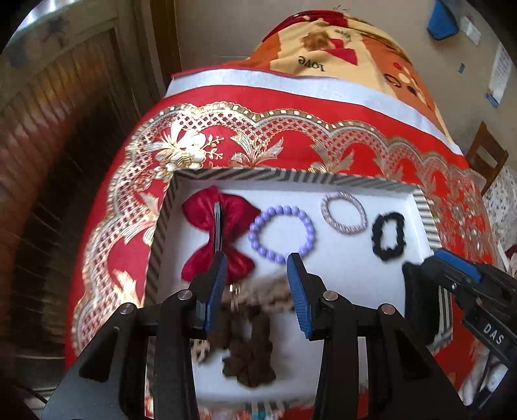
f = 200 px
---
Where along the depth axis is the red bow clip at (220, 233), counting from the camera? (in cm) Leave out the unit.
18.0
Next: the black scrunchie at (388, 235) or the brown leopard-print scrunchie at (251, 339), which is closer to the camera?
brown leopard-print scrunchie
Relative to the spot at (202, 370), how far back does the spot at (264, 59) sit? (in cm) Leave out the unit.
16.6
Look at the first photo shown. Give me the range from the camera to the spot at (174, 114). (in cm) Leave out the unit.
26.4
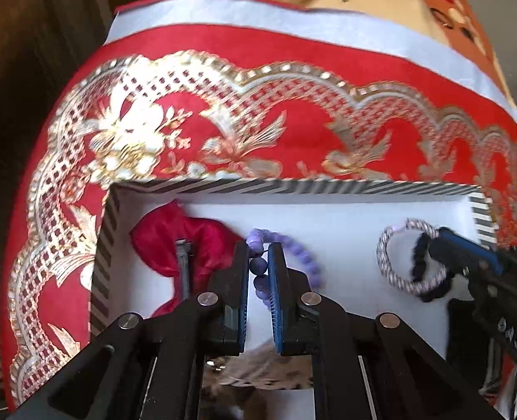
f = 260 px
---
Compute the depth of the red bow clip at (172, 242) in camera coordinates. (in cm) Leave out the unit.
15.8
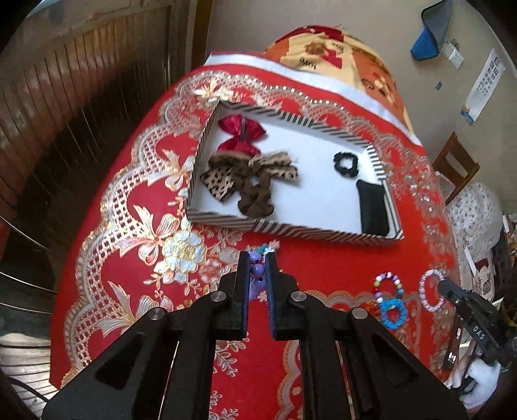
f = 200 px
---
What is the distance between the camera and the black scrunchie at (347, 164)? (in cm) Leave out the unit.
35.5
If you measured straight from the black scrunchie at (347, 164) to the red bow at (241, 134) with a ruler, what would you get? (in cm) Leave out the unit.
21.2
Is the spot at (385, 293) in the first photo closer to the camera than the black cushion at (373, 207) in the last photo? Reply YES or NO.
YES
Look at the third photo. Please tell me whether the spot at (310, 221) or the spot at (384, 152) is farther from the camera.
spot at (384, 152)
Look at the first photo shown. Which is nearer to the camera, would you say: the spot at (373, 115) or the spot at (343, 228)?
spot at (343, 228)
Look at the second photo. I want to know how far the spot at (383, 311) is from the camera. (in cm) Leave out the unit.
17.2
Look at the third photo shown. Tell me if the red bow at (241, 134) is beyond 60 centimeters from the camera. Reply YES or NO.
NO
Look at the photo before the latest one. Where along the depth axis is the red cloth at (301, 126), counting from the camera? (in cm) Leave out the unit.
20.8
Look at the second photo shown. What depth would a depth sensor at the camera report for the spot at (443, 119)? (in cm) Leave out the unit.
22.5
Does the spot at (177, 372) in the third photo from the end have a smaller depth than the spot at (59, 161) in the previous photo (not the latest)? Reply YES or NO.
YES
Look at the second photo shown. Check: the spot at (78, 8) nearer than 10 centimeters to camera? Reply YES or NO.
NO
